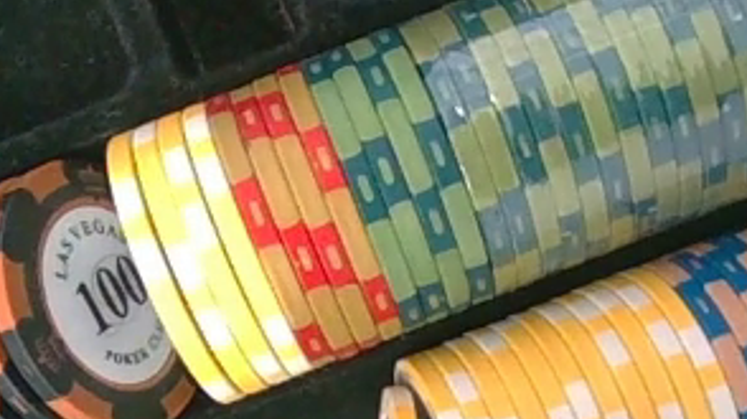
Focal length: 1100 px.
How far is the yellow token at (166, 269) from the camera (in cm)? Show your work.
True size ≈ 3.5 cm
Opposite edges: (121, 136), (208, 394)
Size in the image = sqrt((208 - 121)^2 + (394 - 136)^2) = 272 px
Distance from the camera = focal length * true size / size in the image = 1100 * 3.5 / 272 = 14.2 cm
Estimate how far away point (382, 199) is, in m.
0.135
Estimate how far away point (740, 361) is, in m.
0.144
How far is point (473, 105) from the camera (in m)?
0.135
